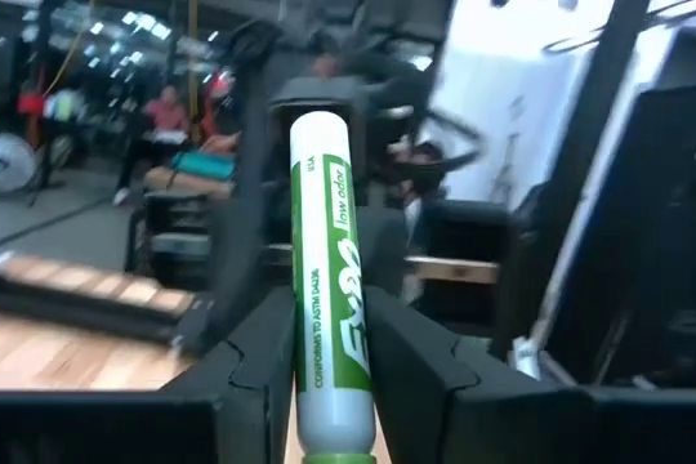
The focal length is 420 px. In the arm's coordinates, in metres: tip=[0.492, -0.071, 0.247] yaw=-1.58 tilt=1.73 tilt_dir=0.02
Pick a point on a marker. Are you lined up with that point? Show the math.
Marker: pixel (334, 400)
Spot straight below the gripper: (331, 308)
Error right in the picture ~ -0.001 m
Error up in the picture ~ -0.027 m
Picture right, in the arm's axes = (cos(yaw), sin(yaw)) = (cos(-1.58), sin(-1.58)) = (-0.009, -1.000)
Picture up, in the arm's axes = (-sin(yaw), cos(yaw)) = (1.000, -0.009)
Move = error right * picture right + error up * picture up = -0.001 * (-0.009, -1.000) + (-0.027) * (1.000, -0.009) = (-0.027, 0.001) m
Target = tip + move = (0.492, -0.071) + (-0.027, 0.001) = (0.465, -0.070) m
Length of the move = sqrt((-0.027)**2 + 0.001**2) = 0.027 m
Lined up (within 0.02 m)? 0.027 >= 0.02, so no
